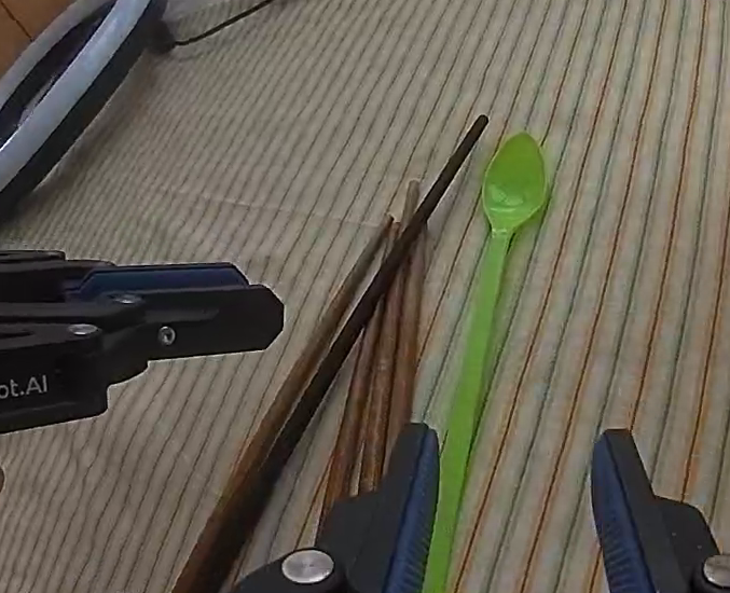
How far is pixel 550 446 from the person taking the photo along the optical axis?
18.1cm

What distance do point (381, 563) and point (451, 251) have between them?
161 millimetres

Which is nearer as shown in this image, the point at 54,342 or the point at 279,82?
the point at 54,342

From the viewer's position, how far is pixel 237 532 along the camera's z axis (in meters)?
0.211

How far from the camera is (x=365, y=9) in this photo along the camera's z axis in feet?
1.117

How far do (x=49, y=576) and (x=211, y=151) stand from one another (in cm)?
22.0

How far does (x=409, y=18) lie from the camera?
317 mm

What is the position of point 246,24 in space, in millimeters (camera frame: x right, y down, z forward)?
(-82, -170, 396)

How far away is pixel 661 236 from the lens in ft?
0.644

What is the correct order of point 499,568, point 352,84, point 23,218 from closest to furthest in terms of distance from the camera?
1. point 499,568
2. point 352,84
3. point 23,218

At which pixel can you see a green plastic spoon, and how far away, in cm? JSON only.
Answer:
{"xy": [490, 297], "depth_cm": 21.3}

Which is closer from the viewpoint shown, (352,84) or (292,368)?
(292,368)

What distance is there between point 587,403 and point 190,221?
209 millimetres

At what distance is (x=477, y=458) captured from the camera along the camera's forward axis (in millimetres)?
190

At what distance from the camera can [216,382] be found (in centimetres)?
25.2

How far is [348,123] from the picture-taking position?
29.4 centimetres

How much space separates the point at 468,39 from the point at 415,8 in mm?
49

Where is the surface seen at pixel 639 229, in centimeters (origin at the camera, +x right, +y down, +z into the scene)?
(8.9, -2.2, 20.1)
